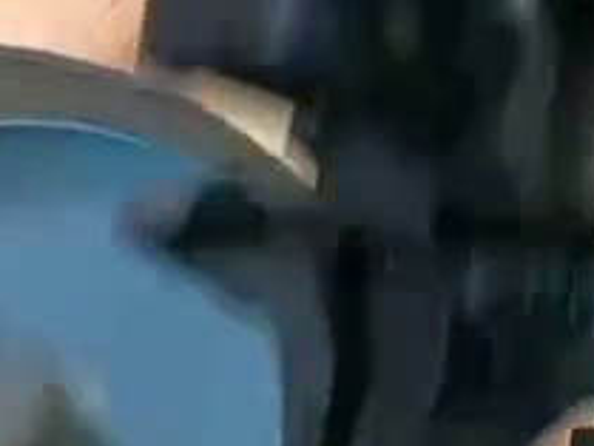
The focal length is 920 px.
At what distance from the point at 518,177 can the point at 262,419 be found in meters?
0.268

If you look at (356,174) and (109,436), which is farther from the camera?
(109,436)

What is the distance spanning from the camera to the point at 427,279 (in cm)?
17.9

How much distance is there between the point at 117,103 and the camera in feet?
1.540

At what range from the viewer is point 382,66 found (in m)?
0.172

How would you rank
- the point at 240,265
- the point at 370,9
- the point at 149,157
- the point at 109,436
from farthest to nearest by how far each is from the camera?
1. the point at 149,157
2. the point at 109,436
3. the point at 240,265
4. the point at 370,9

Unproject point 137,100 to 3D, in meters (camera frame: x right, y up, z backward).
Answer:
(-0.076, 0.059, -0.477)

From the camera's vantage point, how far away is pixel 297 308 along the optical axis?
19.8 centimetres

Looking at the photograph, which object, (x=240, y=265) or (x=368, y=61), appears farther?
(x=240, y=265)

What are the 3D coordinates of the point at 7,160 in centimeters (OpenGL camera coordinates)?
(-12.0, 2.5, -41.7)

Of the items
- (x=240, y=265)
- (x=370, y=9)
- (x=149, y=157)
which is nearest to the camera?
(x=370, y=9)

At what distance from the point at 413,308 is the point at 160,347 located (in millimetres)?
250

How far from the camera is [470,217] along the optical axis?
0.178 m

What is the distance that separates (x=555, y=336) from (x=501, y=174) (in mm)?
34

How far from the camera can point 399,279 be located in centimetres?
18.2

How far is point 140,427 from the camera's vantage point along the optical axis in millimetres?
388

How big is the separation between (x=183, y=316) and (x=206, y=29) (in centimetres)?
27.1

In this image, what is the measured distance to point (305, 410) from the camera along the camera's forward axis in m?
0.192

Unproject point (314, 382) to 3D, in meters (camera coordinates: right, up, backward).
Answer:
(0.004, -0.033, -0.191)

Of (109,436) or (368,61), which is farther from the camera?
(109,436)

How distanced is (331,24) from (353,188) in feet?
0.135

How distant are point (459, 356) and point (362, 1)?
0.069 m

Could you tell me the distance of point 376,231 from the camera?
0.615ft
